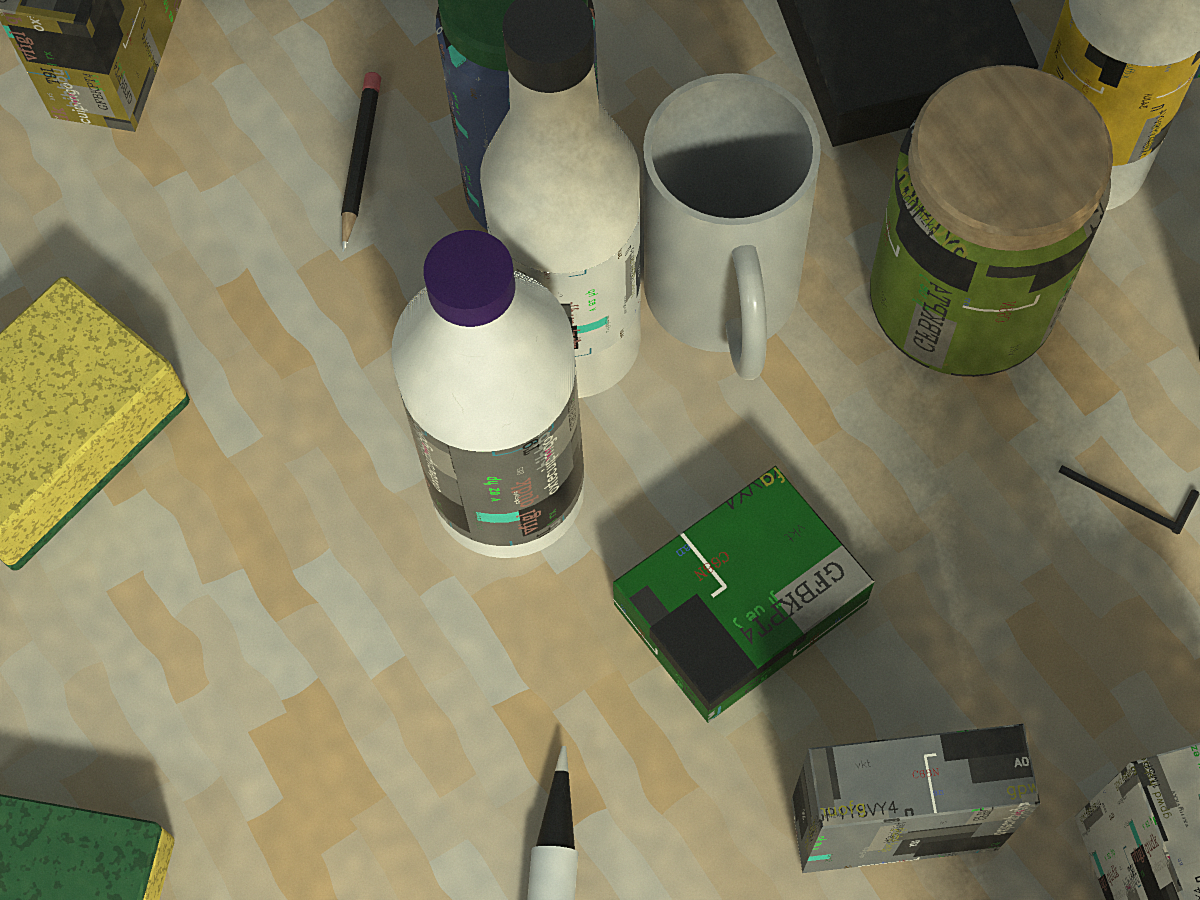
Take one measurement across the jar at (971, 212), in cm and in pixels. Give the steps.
True size ≈ 8.1 cm
Edges: (893, 179), (1082, 260)
Apparent size = √((1082 − 893)² + (260 − 179)²) = 206 px
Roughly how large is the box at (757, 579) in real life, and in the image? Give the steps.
True size ≈ 8.7 cm
Edges: (655, 656), (827, 527)
Apparent size = √((827 − 655)² + (656 − 527)²) = 215 px
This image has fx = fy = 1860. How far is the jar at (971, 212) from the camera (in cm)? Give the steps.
Depth = focal length × true size / apparent size = 1860 × 8.1 / 206 = 73.1 cm
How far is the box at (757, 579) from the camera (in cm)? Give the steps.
Depth = focal length × true size / apparent size = 1860 × 8.7 / 215 = 75.3 cm
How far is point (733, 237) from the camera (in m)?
0.73
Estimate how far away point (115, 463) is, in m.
0.80
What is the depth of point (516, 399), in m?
0.66
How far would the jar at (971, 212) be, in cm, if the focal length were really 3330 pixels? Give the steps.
Depth = focal length × true size / apparent size = 3330 × 8.1 / 206 = 130.9 cm
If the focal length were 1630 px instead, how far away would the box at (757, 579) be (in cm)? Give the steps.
Depth = focal length × true size / apparent size = 1630 × 8.7 / 215 = 66.0 cm
